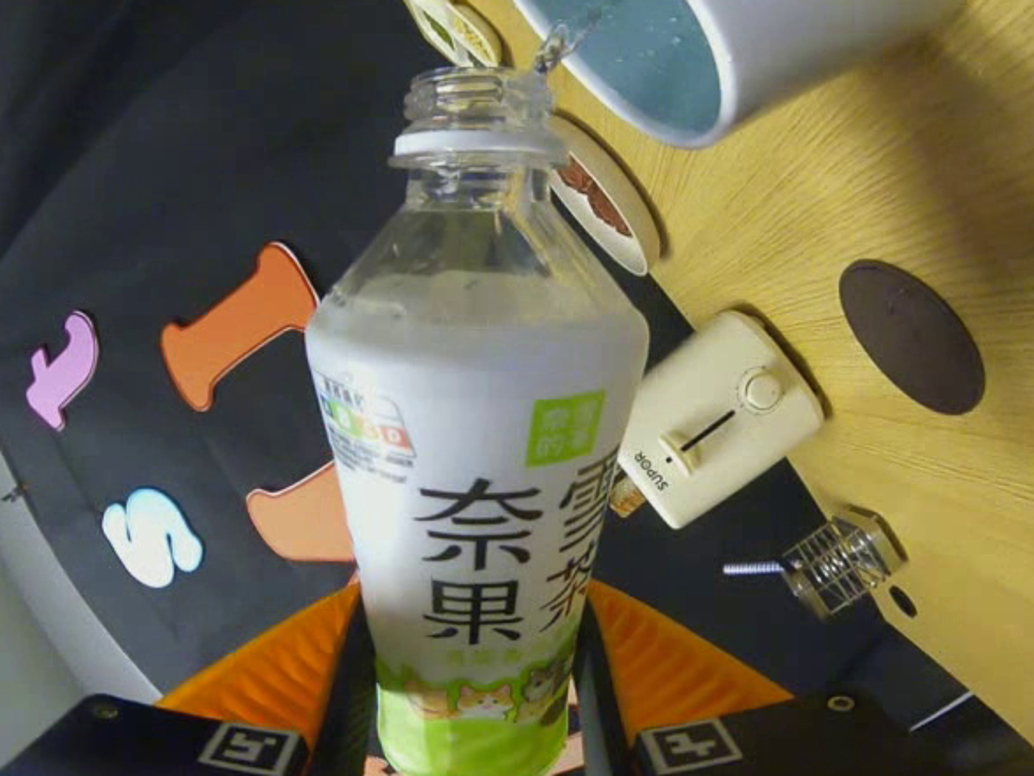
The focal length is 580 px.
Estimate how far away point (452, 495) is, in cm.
8.5
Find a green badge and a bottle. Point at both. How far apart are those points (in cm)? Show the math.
Green badge: at (567, 419), depth: about 8.2 cm
Bottle: at (480, 331), depth: about 7.8 cm
Gap across the image: about 1.9 cm
Depth gap = 8.2 - 7.8 = 0.4 cm
Straight-line distance = sqrt(gap across the image^2 + depth gap^2) = sqrt(1.9^2 + 0.4^2) = 1.9 cm
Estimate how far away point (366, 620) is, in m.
0.12
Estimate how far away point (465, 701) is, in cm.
10.5
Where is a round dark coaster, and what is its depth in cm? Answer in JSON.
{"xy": [910, 331], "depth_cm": 19.7}
